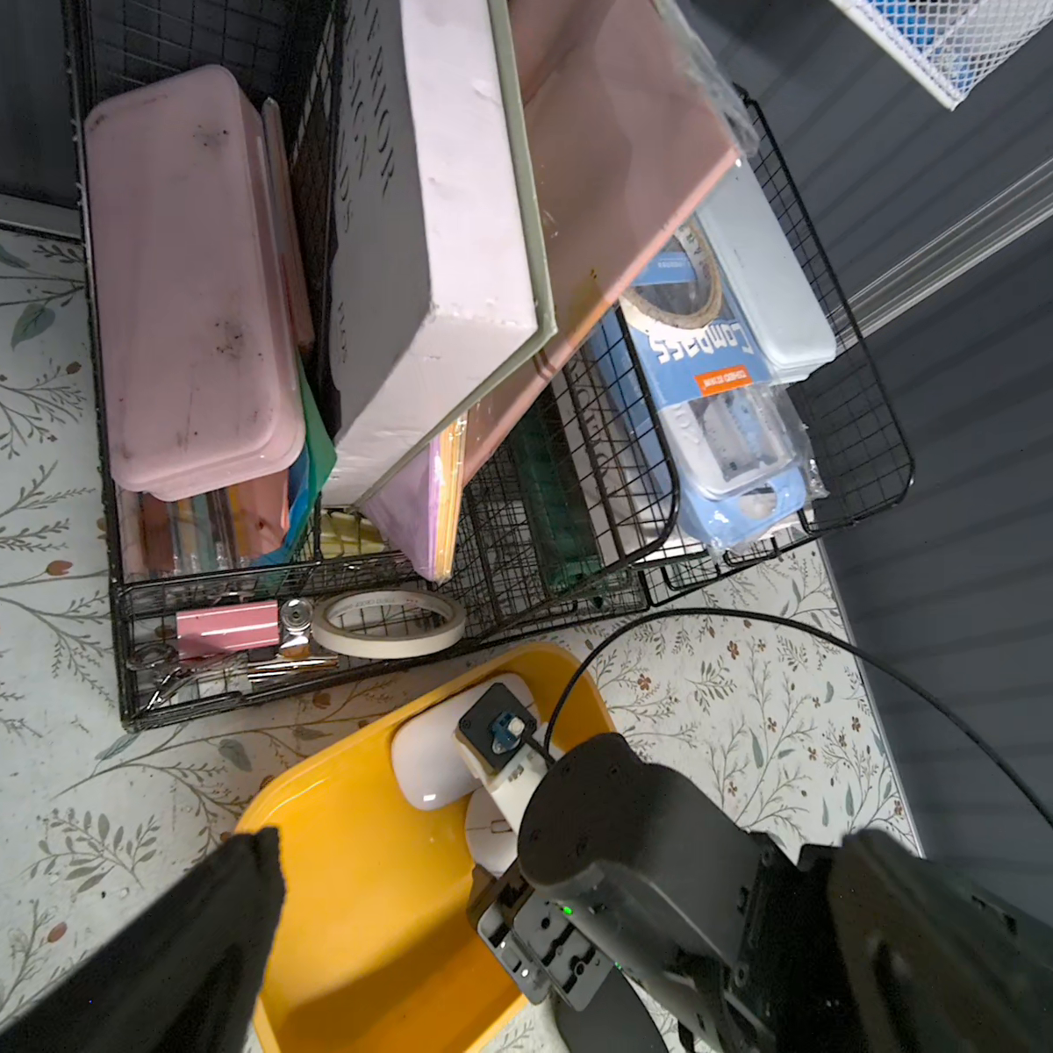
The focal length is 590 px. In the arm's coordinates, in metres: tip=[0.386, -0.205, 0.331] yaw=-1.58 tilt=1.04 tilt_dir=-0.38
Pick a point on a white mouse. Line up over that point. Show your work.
White mouse: at (430, 770)
Where the gripper would land: (260, 850)
Error right in the image ~ 0.085 m
Error up in the image ~ 0.041 m
Image right, in the arm's axes = (cos(yaw), sin(yaw)) = (cos(-1.58), sin(-1.58)) = (-0.009, -1.000)
Image up, in the arm's axes = (-sin(yaw), cos(yaw)) = (1.000, -0.009)
Move = error right * image right + error up * image up = 0.085 * (-0.009, -1.000) + 0.041 * (1.000, -0.009) = (0.040, -0.085) m
Target = tip + move = (0.386, -0.205) + (0.040, -0.085) = (0.426, -0.290) m
Length of the move = sqrt(0.040**2 + (-0.085)**2) = 0.094 m
Lined up before the move (within 0.02 m)? 0.094 >= 0.02, so no
